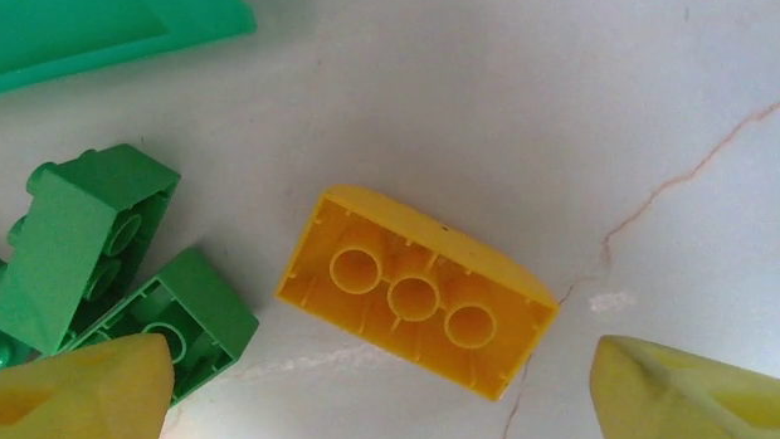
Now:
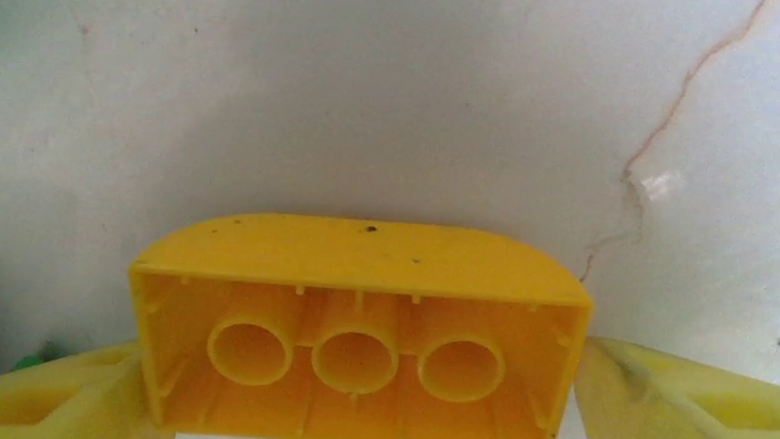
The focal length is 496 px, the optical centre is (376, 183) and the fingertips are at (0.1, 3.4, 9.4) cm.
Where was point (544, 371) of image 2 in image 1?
[516, 343]
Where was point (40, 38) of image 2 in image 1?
[291, 59]
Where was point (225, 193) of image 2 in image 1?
[358, 181]
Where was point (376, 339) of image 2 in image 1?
[432, 288]
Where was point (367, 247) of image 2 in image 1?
[445, 238]
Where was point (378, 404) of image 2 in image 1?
[406, 334]
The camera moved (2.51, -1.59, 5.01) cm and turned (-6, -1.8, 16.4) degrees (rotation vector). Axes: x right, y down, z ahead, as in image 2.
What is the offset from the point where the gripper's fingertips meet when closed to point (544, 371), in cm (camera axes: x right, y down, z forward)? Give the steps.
Same point in image 1: (516, 343)
Lens distortion: small
Corrected for the turn = (516, 343) rotated by (6, 1.8, -16.4) degrees = (561, 242)
Parallax in y = 242 − 371 = -129 px
Pixels from centre = 242 − 183 = 59 px
Depth = (focal length × move down − pixels from centre × move ahead) / parallax = (496 × (-1.59) − 59 × 5.01) / (-129) = (-788.64 − 295.59) / (-129) = -1084.23 / (-129) = 8.4 cm
Right of the camera = (x − centre x) × depth / focal length = (544 − 376) × 8.4 / 496 = 2.8 cm
Down from the camera = (y − centre y) × depth / focal length = (371 − 183) × 8.4 / 496 = 3.2 cm
From the fingertips = (right, down, depth) − fingertips = (2.8, 3.2, 8.4) − (0.1, 3.4, 9.4) = (2.7, -0.2, -1.0) cm
Between the fingers? maybe
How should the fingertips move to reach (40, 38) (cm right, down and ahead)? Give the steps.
Same point in image 1: (291, 59)
Lens distortion: small
Corrected for the turn = (291, 59) rotated by (6, 1.8, -16.4) degrees = (265, 32)
Parallax in x = 265 − 40 = 225 px
Pixels from centre = 265 − 376 = -111 px
Depth = (focal length × move right − pixels from centre × move ahead) / parallax = (496 × 2.51 − (-111) × 5.01) / 225 = (1244.96 − (-556.11)) / 225 = 1801.07 / 225 = 8.0 cm
Right of the camera = (x − centre x) × depth / focal length = (40 − 376) × 8.0 / 496 = -5.4 cm
Down from the camera = (y − centre y) × depth / focal length = (38 − 183) × 8.0 / 496 = -2.3 cm
From the fingertips = (right, down, depth) − fingertips = (-5.4, -2.3, 8.0) − (0.1, 3.4, 9.4) = (-5.5, -5.7, -1.4) cm
Between the fingers? no
